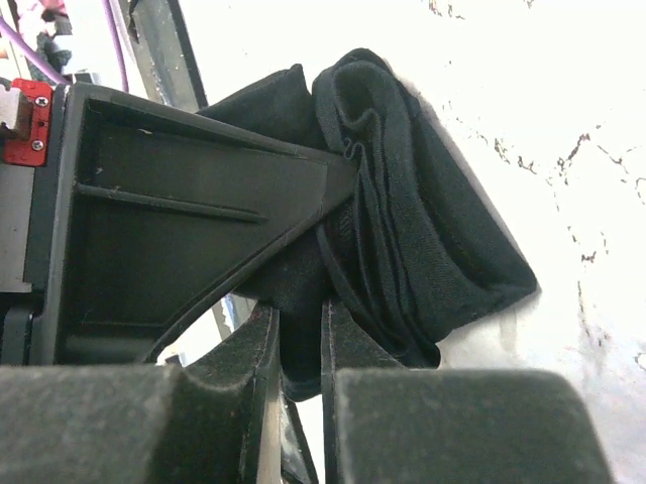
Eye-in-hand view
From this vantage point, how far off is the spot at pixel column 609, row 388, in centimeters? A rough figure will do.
9
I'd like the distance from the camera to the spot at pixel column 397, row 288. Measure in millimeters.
119
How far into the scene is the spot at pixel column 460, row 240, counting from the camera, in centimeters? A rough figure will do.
11
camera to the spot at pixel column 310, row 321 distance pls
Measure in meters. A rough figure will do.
0.13
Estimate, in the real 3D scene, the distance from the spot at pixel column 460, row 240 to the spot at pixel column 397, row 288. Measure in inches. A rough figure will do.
1
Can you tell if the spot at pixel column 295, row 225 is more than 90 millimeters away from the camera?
yes
